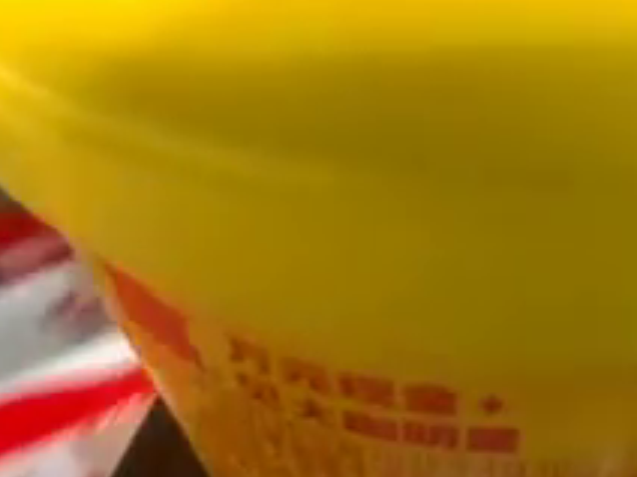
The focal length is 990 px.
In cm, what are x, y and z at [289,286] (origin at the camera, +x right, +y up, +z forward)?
(-0.1, -0.2, 3.9)

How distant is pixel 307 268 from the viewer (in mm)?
38

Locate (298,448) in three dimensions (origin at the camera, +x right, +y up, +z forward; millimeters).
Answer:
(-1, -11, 54)

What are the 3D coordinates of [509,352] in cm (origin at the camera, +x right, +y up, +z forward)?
(0.7, -0.4, 3.9)

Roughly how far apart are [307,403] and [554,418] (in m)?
0.012

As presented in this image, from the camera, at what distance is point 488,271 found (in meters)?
0.036

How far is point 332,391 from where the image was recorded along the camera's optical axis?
4.6 cm

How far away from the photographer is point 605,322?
0.037 metres

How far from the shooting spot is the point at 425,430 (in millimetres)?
48

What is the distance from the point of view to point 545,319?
37 millimetres

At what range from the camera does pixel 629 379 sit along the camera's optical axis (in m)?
0.042

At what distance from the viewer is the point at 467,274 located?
36 mm

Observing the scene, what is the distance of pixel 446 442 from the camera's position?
49 millimetres

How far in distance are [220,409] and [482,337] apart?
0.022m
